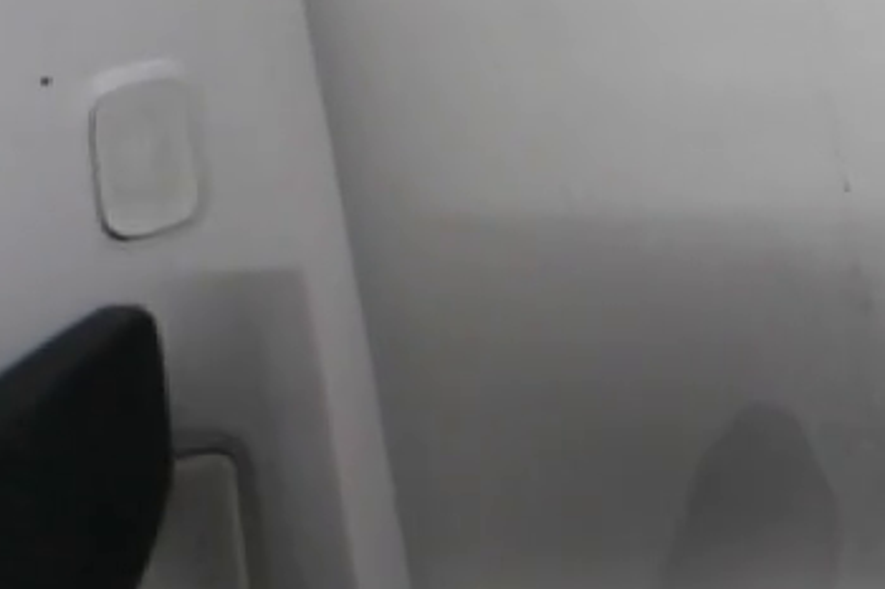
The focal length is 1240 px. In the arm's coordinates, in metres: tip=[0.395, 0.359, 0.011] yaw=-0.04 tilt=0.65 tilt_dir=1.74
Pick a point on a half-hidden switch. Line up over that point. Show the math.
Half-hidden switch: at (211, 547)
Going straight down, the gripper lands at: (563, 465)
Offset right in the image ≈ -0.032 m
Offset up in the image ≈ -0.008 m
Image right, in the arm's axes = (cos(yaw), sin(yaw)) = (cos(-0.04), sin(-0.04)) = (0.999, -0.040)
Image up, in the arm's axes = (-sin(yaw), cos(yaw)) = (0.040, 0.999)
Move = offset right × image right + offset up × image up = -0.032 × (0.999, -0.040) + (-0.008) × (0.040, 0.999) = (-0.032, -0.007) m
Target = tip + move = (0.395, 0.359) + (-0.032, -0.007) = (0.363, 0.352) m
Distance to move = √((-0.032)² + (-0.007)²) = 0.033 m
Lined up before the move (within 0.02 m)? 0.033 ≥ 0.02, so no
